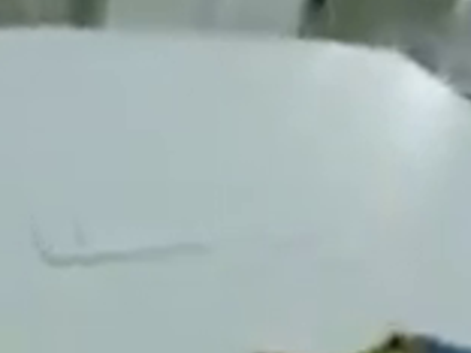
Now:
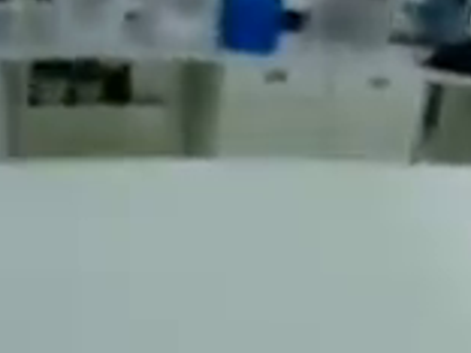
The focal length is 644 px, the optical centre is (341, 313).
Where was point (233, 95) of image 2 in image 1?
out of view
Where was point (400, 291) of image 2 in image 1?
[248, 144]
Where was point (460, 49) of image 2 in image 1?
out of view
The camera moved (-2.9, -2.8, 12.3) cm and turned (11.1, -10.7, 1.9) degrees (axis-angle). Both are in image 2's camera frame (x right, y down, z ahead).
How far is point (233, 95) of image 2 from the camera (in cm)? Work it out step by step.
In image 1: out of view, so can't triangulate
Estimated depth ≈ 209.9 cm
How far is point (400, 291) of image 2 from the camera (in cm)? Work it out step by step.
In image 1: (248, 144)
Lens distortion: too large to triangulate
Estimated depth ≈ 60.3 cm
